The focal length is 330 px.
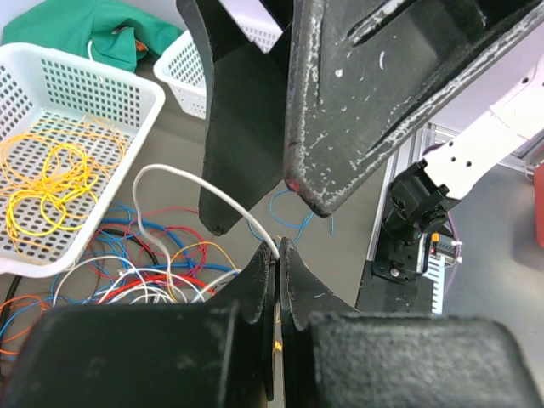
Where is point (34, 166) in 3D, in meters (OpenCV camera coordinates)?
(-0.393, -0.062, 0.533)

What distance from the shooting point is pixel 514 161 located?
703 mm

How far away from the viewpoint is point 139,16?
0.643 meters

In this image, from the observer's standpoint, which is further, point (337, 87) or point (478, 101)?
point (478, 101)

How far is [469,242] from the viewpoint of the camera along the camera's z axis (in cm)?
58.7

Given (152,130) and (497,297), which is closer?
(497,297)

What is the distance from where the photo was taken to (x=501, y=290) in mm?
543

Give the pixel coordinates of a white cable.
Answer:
(217,192)

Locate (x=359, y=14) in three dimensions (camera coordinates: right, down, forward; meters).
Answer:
(0.018, -0.041, 0.071)

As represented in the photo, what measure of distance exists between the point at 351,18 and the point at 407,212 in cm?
44.4

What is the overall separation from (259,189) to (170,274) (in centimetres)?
37.4

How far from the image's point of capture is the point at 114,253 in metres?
0.496

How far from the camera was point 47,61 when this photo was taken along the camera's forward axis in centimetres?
53.9

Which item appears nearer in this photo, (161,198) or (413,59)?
(413,59)

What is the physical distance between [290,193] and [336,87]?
532 millimetres

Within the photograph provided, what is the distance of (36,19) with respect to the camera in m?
0.595

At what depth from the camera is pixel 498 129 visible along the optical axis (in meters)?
0.394

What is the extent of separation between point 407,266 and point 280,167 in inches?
17.73
